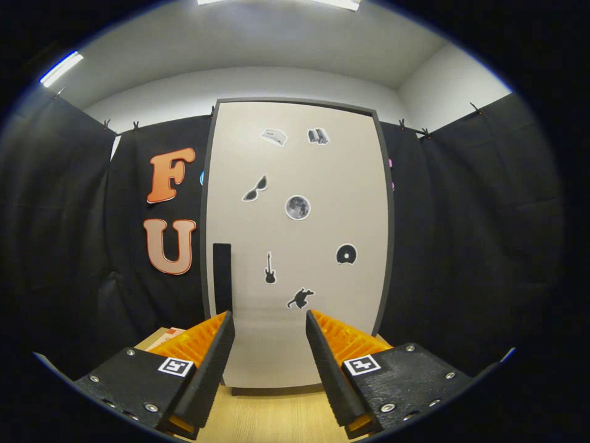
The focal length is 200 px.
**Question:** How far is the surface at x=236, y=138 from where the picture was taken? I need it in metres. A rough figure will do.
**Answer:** about 0.35 metres

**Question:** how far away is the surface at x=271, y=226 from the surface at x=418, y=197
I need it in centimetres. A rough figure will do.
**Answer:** about 106 centimetres

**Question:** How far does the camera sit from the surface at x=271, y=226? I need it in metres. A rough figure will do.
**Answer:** about 0.35 metres

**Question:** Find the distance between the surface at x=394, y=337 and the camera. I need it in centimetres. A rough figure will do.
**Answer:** about 97 centimetres

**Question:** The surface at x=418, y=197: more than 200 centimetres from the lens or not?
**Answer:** no

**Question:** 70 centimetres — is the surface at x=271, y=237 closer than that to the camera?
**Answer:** yes

